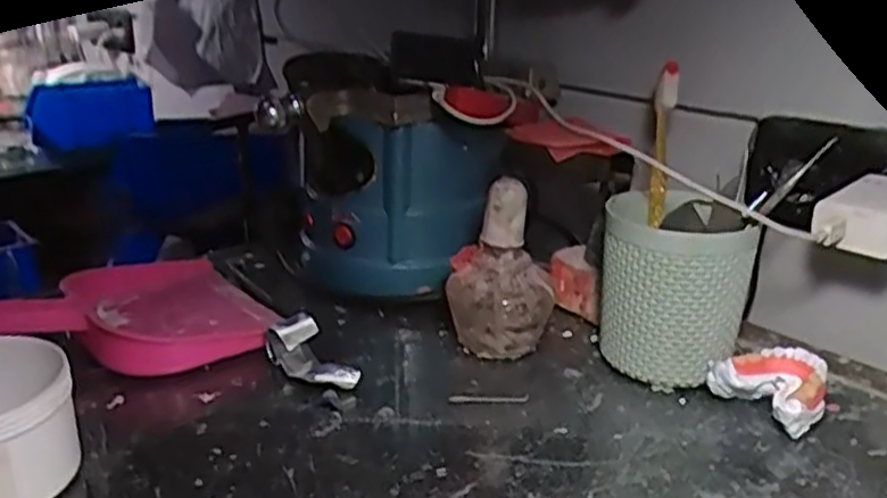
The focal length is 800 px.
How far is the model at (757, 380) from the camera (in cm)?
49.1
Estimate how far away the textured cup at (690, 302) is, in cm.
52.9
